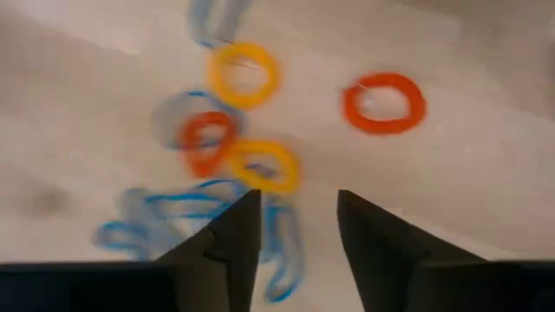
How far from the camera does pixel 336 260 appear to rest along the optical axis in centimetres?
22.0

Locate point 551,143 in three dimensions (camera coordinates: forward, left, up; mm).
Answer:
(184, -182, 8)

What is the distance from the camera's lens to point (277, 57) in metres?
0.220

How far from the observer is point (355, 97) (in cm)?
20.9

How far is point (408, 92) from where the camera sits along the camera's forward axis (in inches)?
7.92

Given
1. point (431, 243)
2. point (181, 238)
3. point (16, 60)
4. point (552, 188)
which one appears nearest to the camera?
point (431, 243)

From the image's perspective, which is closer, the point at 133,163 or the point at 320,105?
the point at 320,105

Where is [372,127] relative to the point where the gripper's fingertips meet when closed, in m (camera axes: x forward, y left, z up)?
(0.099, -0.060, 0.039)

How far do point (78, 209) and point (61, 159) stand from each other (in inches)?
2.03

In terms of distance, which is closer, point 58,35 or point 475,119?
point 475,119

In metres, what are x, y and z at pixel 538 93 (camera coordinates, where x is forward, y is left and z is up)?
(0.184, -0.173, 0.041)

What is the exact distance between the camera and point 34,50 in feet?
0.892

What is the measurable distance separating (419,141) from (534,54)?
8.9 cm

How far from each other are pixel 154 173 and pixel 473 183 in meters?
0.254

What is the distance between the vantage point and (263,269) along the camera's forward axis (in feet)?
0.766

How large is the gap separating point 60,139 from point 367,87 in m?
0.288

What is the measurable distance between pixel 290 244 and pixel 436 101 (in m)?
0.153

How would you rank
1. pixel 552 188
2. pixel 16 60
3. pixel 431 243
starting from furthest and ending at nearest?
pixel 16 60, pixel 552 188, pixel 431 243

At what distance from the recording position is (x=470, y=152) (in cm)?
19.5

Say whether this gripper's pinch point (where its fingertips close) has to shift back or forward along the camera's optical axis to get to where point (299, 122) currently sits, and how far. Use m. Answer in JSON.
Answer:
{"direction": "forward", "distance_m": 0.111}

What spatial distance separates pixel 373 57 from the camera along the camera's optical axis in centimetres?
20.5

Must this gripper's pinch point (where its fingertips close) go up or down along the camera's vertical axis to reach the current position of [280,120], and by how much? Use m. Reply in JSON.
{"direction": "up", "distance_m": 0.046}

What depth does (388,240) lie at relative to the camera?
2.64 inches

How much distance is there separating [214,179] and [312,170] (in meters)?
0.083

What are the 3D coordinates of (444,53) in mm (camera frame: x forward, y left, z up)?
(194, -117, 71)

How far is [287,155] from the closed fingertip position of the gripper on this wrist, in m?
0.116
